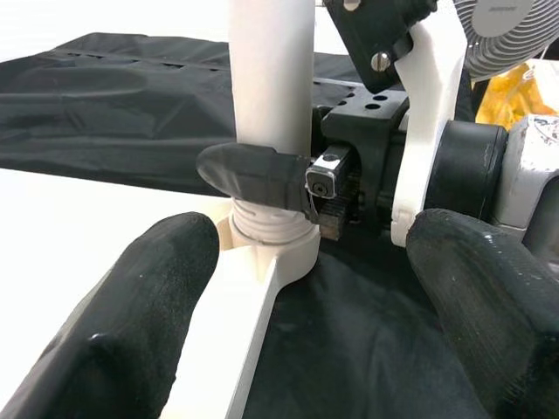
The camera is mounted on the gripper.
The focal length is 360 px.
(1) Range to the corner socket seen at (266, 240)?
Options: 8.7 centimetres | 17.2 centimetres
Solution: 17.2 centimetres
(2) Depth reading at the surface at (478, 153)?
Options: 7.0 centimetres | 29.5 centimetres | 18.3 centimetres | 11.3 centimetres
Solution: 11.3 centimetres
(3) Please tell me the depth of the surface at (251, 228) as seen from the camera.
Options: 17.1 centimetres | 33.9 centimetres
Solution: 17.1 centimetres
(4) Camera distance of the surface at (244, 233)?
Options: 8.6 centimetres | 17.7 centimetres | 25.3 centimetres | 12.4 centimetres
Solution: 17.7 centimetres
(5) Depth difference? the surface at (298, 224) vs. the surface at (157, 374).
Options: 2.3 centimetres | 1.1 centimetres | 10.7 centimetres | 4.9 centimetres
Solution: 10.7 centimetres
